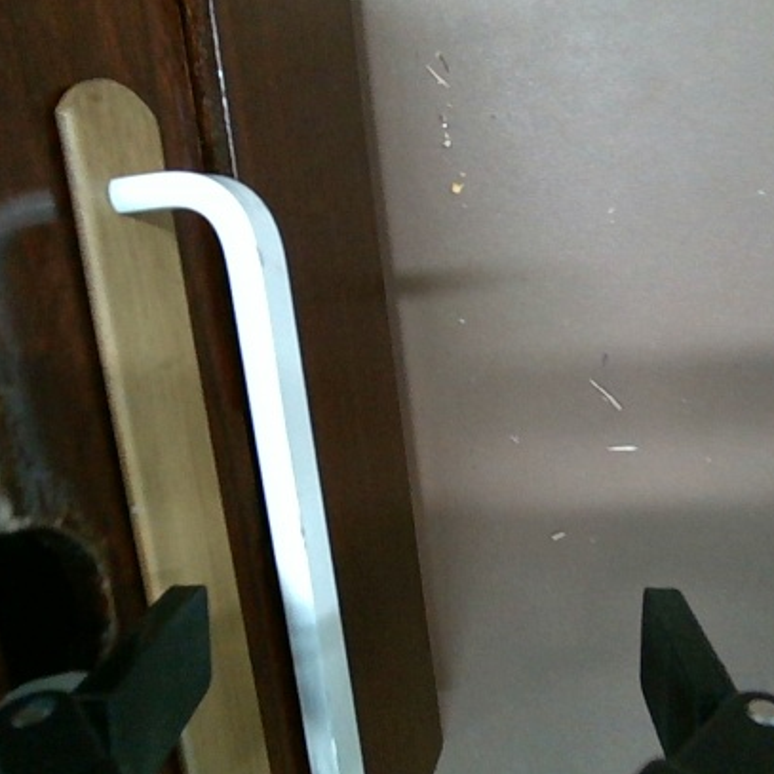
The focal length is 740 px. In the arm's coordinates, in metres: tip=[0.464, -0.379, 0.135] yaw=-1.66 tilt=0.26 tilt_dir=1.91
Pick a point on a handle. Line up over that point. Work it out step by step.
Handle: at (246, 229)
Where the gripper would land: (531, 411)
Error right in the picture ≈ -0.034 m
Error up in the picture ≈ 0.084 m
Picture right, in the arm's axes = (cos(yaw), sin(yaw)) = (cos(-1.66), sin(-1.66)) = (-0.089, -0.996)
Picture up, in the arm's axes = (-sin(yaw), cos(yaw)) = (0.996, -0.089)
Move = error right × picture right + error up × picture up = -0.034 × (-0.089, -0.996) + 0.084 × (0.996, -0.089) = (0.087, 0.026) m
Goal = tip + move = (0.464, -0.379) + (0.087, 0.026) = (0.551, -0.353) m
Length of the move = √(0.087² + 0.026²) = 0.091 m
Lined up to begin with (within 0.02 m)? 0.091 ≥ 0.02, so no
